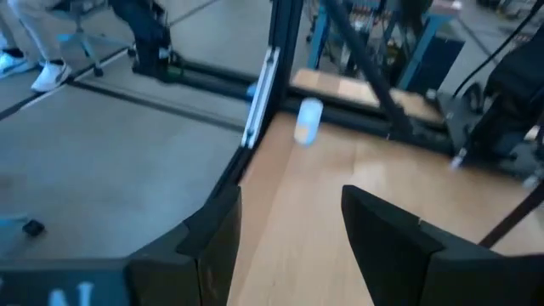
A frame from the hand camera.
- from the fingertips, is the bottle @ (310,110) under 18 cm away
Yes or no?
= no
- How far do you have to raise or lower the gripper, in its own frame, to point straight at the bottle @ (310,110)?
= 2.7 cm down
